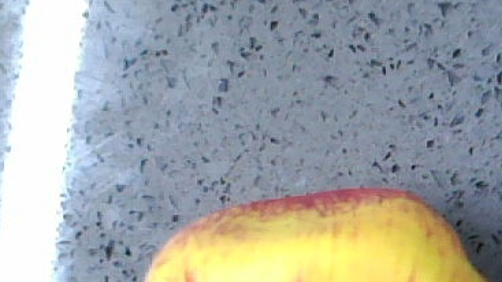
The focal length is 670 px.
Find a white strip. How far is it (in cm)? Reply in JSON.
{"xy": [33, 178], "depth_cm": 16.8}
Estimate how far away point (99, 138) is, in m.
0.17
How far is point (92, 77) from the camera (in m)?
0.17
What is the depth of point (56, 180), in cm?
16.7
